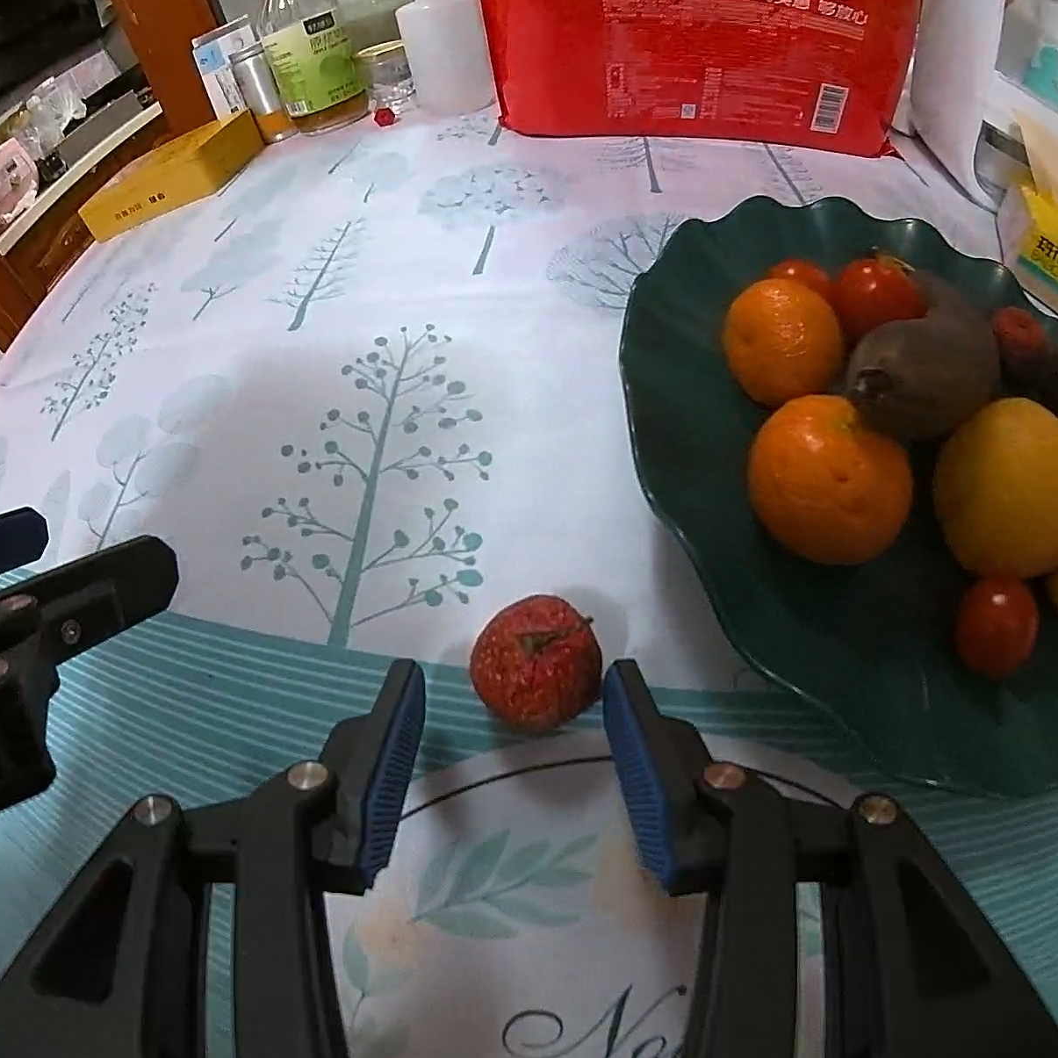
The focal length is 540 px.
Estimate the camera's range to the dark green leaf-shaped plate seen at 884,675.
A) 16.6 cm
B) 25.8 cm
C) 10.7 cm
C) 10.7 cm
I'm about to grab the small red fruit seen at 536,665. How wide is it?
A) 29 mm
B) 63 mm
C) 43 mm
A) 29 mm
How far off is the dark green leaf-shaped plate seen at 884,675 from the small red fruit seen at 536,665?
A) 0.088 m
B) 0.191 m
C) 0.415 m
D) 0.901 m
A) 0.088 m
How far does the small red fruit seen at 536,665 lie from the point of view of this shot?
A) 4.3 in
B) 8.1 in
A) 4.3 in
